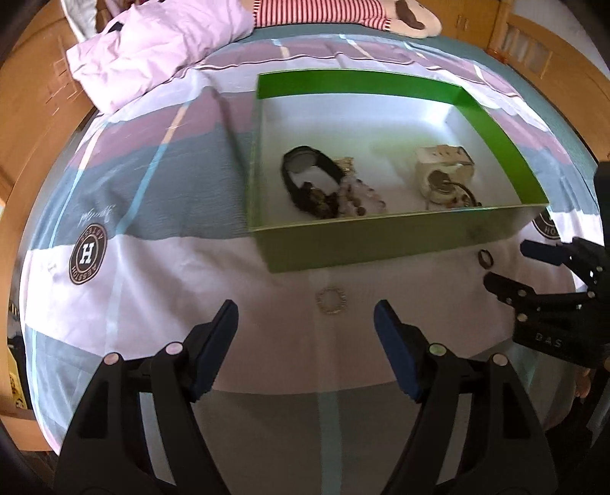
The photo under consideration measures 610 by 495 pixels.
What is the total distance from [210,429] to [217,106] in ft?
1.236

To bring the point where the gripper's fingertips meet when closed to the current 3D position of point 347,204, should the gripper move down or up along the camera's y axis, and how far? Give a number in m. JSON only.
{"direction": "up", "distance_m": 0.066}

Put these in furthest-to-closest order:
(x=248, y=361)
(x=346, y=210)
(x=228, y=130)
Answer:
(x=228, y=130) → (x=346, y=210) → (x=248, y=361)

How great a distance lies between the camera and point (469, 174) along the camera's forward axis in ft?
0.620

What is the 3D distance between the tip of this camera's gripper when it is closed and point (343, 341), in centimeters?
5.8

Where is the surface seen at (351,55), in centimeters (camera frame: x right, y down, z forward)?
(10.8, -43.3, 40.6)

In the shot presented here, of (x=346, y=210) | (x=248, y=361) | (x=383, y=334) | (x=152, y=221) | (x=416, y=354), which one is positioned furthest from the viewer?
(x=152, y=221)

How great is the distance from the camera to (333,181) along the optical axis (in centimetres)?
22.6

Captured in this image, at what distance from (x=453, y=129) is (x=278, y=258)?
31.8 centimetres

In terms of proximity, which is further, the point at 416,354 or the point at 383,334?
the point at 383,334

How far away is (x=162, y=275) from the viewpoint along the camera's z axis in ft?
0.601

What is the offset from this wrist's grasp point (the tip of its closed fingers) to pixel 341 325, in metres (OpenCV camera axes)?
(0.028, 0.028, 0.037)

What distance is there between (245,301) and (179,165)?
0.620 ft

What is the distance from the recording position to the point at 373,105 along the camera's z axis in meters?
0.257

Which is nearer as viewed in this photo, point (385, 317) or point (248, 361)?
point (385, 317)

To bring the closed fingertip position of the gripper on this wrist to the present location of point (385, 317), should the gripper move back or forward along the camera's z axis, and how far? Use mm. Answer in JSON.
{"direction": "back", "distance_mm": 34}

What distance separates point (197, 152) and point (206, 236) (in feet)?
0.411

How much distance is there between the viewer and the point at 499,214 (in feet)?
0.449

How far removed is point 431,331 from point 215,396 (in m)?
0.177

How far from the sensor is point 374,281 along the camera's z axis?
0.181 metres

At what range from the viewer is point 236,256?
192mm

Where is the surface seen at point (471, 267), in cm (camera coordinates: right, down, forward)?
(16.0, 2.4, 18.3)

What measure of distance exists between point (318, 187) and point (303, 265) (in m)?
0.086

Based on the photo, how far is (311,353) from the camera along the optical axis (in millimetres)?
158

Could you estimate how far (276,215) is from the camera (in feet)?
0.685

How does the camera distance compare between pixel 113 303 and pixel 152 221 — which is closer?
pixel 113 303

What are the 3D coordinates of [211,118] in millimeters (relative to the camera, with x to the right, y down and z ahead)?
(-131, -175, 278)
